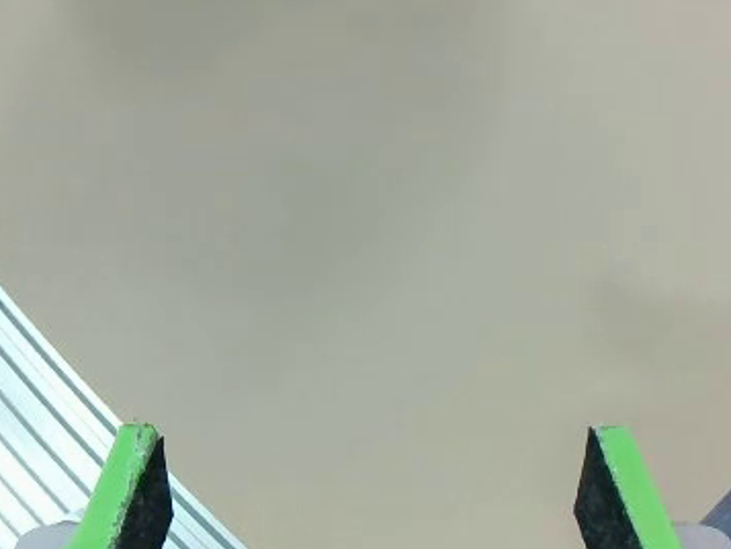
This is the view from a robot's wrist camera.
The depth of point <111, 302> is 444 millimeters.
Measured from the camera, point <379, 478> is 432 millimeters away.
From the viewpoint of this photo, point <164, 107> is 441 millimeters away.
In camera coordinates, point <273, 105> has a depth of 436 millimeters.
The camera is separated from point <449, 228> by 429 millimeters.
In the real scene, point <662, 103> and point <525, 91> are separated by 86 millimeters, point to point.
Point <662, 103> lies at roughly 418 millimeters from the camera.
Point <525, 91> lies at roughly 425 millimeters from the camera.
